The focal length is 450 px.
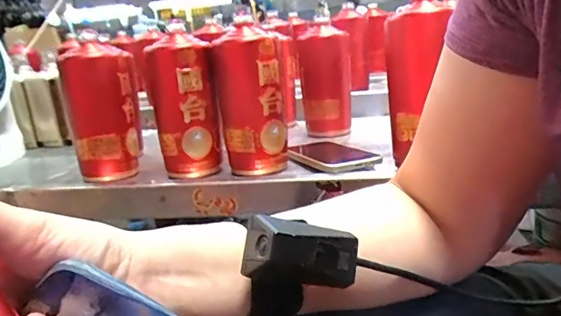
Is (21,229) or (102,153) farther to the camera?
(102,153)

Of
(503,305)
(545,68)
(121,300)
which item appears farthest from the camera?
(503,305)

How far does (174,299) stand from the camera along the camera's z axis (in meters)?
0.238

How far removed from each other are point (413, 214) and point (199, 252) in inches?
6.19

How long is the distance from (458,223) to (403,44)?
0.241m

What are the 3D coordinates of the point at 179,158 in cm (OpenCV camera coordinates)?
(-12.7, 0.1, 56.0)

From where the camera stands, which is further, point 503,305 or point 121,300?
point 503,305

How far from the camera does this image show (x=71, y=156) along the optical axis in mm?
827

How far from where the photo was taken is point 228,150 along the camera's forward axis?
0.578 m

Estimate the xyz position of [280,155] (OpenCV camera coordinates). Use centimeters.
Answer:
(0.0, -0.3, 55.3)

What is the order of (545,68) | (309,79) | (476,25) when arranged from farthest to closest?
(309,79)
(476,25)
(545,68)

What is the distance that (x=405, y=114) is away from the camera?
48.9 cm

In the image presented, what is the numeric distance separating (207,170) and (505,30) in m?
0.393

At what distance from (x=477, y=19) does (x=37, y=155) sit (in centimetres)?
80.1

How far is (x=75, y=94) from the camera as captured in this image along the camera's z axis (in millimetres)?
647

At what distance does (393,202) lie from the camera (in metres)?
0.334

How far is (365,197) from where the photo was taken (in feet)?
1.128

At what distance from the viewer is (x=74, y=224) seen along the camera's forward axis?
0.729 ft

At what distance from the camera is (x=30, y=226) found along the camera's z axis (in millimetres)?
203

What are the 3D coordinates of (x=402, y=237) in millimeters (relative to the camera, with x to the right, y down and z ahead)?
(85, 55, 310)

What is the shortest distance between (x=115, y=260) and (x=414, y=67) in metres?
0.376

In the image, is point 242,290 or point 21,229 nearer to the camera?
point 21,229

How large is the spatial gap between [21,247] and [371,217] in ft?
0.731
